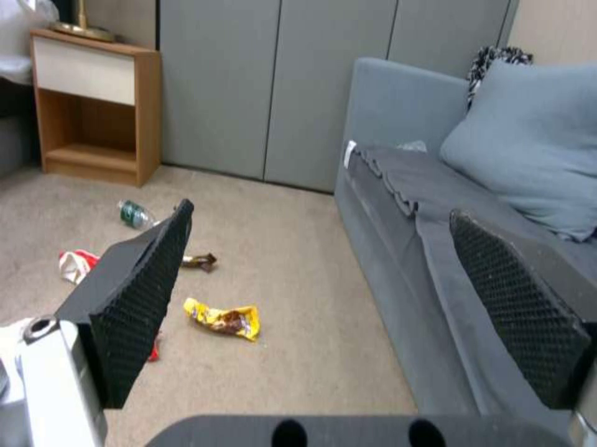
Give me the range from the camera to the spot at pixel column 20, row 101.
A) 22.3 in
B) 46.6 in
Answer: B) 46.6 in
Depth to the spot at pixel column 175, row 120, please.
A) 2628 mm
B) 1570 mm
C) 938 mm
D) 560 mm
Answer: B) 1570 mm
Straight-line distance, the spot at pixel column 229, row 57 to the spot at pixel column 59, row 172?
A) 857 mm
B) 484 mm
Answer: A) 857 mm
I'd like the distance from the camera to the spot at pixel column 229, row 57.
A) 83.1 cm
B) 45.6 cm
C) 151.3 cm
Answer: C) 151.3 cm
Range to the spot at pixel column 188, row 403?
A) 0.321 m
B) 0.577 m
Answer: B) 0.577 m
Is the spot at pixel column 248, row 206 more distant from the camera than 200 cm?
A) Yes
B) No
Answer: B) No
